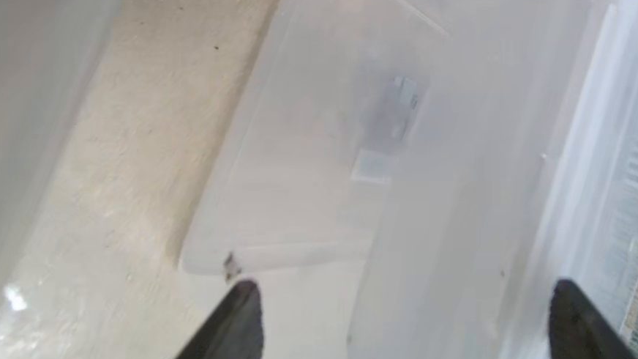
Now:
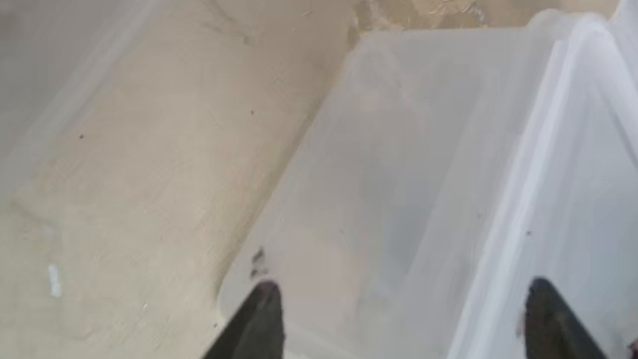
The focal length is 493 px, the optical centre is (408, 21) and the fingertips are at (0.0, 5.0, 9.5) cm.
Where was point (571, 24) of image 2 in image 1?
out of view
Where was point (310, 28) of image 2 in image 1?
out of view
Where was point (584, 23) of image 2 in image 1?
out of view
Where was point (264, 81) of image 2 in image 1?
[225, 8]
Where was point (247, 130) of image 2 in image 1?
[212, 72]
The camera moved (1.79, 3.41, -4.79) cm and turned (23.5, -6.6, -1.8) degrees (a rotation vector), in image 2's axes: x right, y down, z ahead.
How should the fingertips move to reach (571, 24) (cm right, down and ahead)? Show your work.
In image 1: out of view, so can't triangulate
Estimated depth ≈ 16.3 cm
Right of the camera = (x − centre x) × depth ÷ focal length = (571 − 408) × 16.3 ÷ 493 = 5.4 cm
Down from the camera = (y − centre y) × depth ÷ focal length = (24 − 21) × 16.3 ÷ 493 = 0.1 cm
From the fingertips = (right, down, depth) − fingertips = (5.4, 0.1, 16.3) − (0.0, 5.0, 9.5) = (5.4, -4.9, 6.8) cm
Between the fingers? no
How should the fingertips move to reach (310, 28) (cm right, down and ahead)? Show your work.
In image 1: out of view, so can't triangulate
Estimated depth ≈ 21.0 cm
Right of the camera = (x − centre x) × depth ÷ focal length = (310 − 408) × 21.0 ÷ 493 = -4.2 cm
Down from the camera = (y − centre y) × depth ÷ focal length = (28 − 21) × 21.0 ÷ 493 = 0.3 cm
From the fingertips = (right, down, depth) − fingertips = (-4.2, 0.3, 21.0) − (0.0, 5.0, 9.5) = (-4.2, -4.7, 11.5) cm
Between the fingers? no
